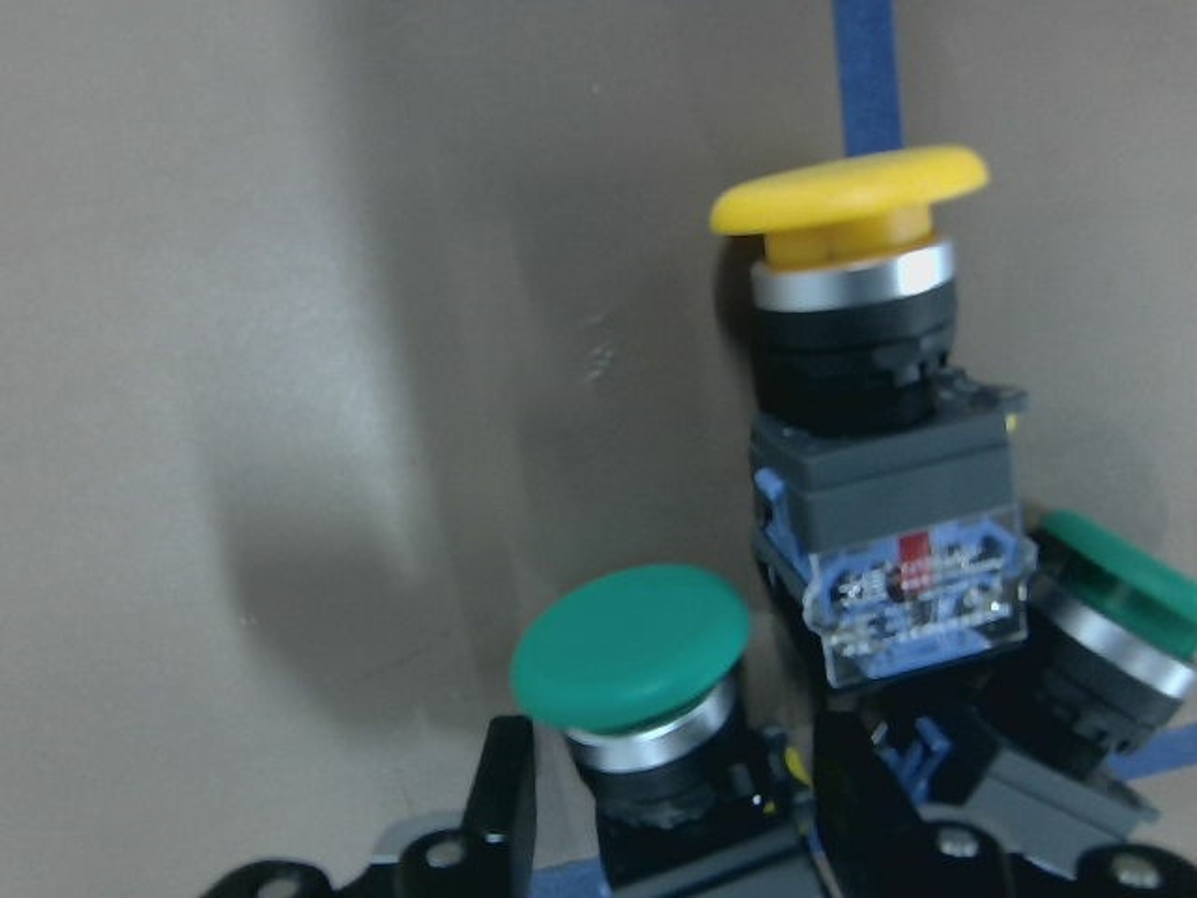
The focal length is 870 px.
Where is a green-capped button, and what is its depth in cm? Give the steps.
Location: (633, 646)
Endpoints: (515, 690), (743, 605)
Apparent span = sqrt((743 - 515)^2 + (690 - 605)^2) = 243 px
True span: about 3.8 cm
Depth = focal length * true span / apparent span = 870 * 3.8 / 243 = 13.6 cm
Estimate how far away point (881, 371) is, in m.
0.124
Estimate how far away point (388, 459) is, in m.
0.148
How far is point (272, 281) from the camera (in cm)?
13.9
